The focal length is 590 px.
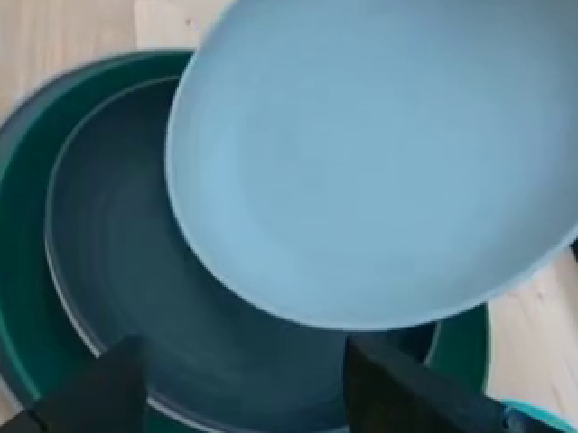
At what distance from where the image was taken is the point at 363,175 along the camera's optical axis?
280 millimetres

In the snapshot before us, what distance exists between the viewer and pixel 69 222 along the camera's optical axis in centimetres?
23.5

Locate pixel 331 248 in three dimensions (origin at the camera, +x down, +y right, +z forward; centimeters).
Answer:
(1.5, 1.8, 27.1)

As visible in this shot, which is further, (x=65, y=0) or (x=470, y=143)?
(x=65, y=0)

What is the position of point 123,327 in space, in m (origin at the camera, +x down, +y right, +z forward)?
(0.046, -0.068, 0.231)

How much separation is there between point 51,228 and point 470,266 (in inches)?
6.51

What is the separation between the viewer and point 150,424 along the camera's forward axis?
0.697ft

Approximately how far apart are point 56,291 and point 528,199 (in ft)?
0.600

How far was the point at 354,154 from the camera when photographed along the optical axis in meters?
0.284

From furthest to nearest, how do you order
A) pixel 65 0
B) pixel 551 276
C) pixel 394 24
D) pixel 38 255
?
pixel 551 276
pixel 65 0
pixel 394 24
pixel 38 255

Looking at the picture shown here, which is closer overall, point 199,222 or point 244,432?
point 244,432

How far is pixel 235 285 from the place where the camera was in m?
0.254

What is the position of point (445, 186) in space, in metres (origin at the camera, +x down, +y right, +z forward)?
(-0.012, 0.064, 0.264)

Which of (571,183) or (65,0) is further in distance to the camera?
(65,0)

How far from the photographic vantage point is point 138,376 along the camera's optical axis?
0.288 ft

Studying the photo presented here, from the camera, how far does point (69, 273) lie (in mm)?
219

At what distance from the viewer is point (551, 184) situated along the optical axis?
23.9cm

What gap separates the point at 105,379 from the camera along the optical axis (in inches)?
3.12

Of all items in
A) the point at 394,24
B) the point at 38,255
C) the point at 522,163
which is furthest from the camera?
the point at 394,24

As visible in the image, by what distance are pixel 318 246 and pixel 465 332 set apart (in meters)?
0.091

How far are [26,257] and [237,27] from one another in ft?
0.482

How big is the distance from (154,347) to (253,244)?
69 millimetres

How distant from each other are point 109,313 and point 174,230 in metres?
0.060
